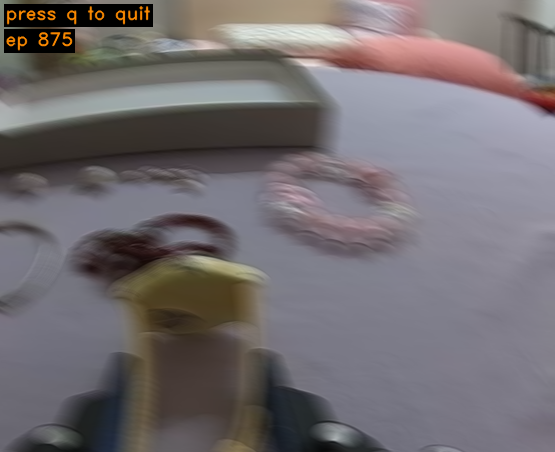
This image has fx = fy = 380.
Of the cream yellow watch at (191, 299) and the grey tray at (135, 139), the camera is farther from the grey tray.
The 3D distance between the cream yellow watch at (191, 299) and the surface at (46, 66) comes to 245cm.
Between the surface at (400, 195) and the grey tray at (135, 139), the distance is 18cm.
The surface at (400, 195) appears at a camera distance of 22cm.
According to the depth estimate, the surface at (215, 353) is 13cm from the camera.
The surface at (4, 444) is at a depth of 9cm.
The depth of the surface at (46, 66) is 188cm.
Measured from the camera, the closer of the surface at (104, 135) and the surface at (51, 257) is the surface at (51, 257).
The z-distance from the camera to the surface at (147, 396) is 10cm.
